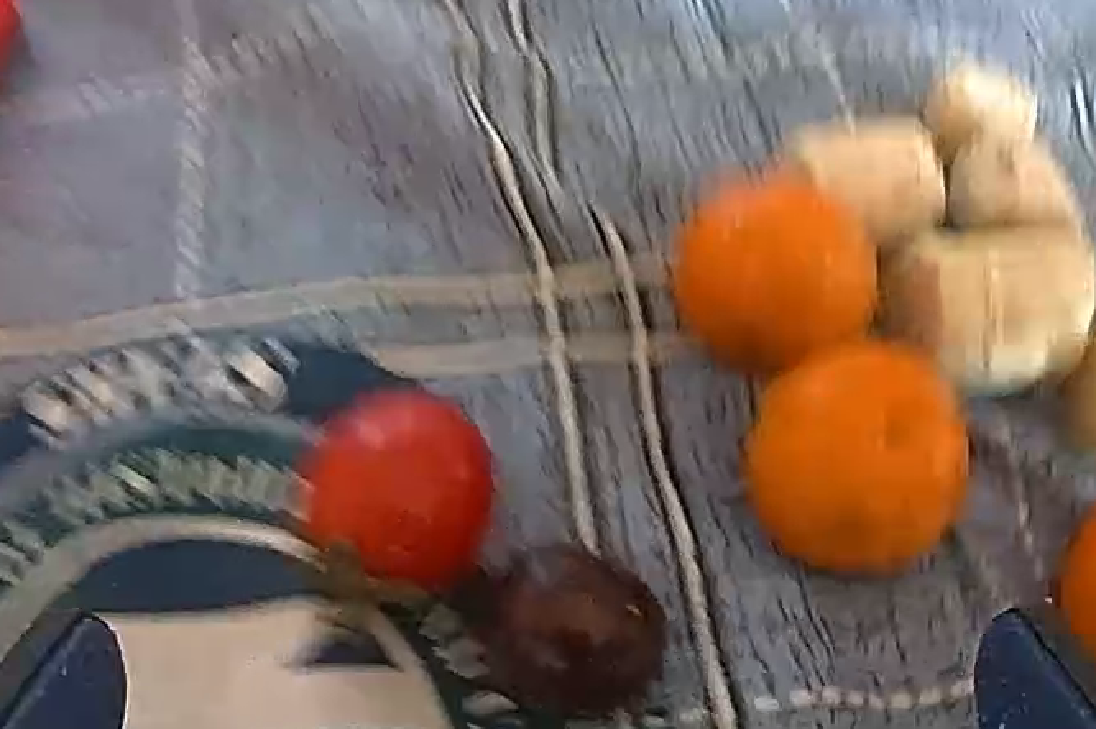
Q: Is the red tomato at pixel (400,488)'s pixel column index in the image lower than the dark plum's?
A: Yes
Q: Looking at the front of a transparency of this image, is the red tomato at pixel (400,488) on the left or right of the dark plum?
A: Left
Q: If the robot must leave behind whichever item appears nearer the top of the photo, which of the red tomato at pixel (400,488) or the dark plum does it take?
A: The dark plum
